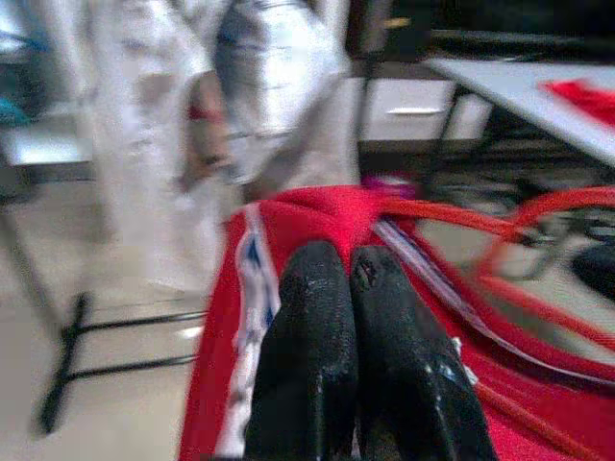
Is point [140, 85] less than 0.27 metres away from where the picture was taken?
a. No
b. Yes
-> a
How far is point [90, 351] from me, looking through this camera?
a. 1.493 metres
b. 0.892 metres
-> b
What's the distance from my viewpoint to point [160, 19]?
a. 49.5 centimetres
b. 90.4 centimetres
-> a
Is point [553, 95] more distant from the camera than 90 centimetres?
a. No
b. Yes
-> a
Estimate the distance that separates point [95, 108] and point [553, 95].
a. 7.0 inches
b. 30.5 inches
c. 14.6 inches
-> b
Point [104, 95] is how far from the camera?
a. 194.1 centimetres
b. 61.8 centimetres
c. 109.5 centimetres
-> b
